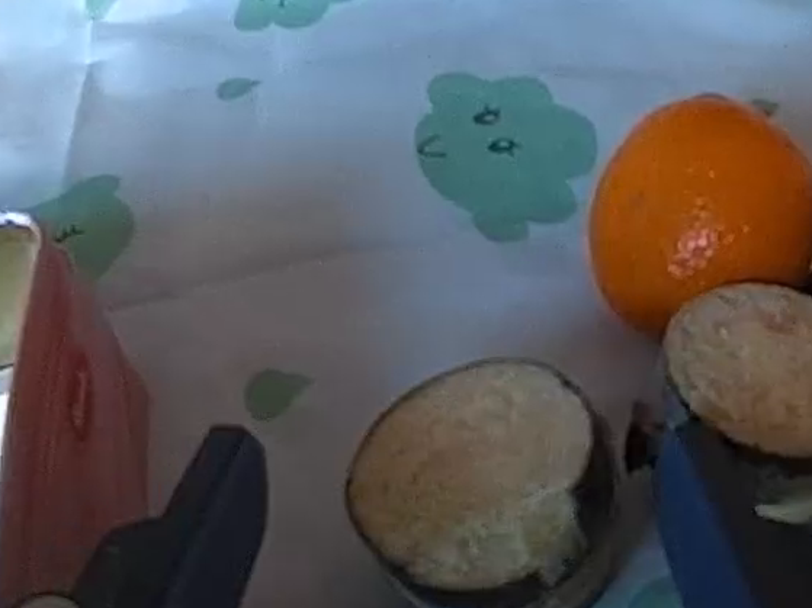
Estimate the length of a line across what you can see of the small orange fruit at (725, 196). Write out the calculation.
Actual size: about 4.4 cm
Edge pixels: (591, 247), (811, 165)
Size in pixels = sqrt((811 - 591)^2 + (247 - 165)^2) = 235 px
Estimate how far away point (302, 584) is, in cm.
14.1
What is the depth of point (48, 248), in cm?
14.4
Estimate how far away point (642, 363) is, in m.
0.17
